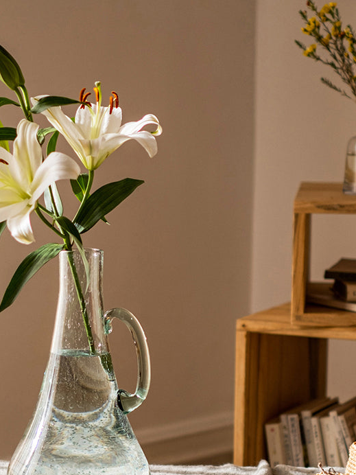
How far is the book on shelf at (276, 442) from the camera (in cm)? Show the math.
Edge pixels: (273, 419), (278, 464)
True size ~ 8.2 cm
Size in pixels = sqrt((278 - 273)**2 + (464 - 419)**2) = 45 px
Focal length ~ 1650 px
Depth = focal length * true size / size in pixels = 1650 * 8.2 / 45 = 300.7 cm
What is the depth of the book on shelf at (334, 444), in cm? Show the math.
Edge pixels: (329, 414), (338, 466)
True size ~ 9.7 cm
Size in pixels = sqrt((338 - 329)**2 + (466 - 414)**2) = 53 px
Depth = focal length * true size / size in pixels = 1650 * 9.7 / 53 = 302.0 cm
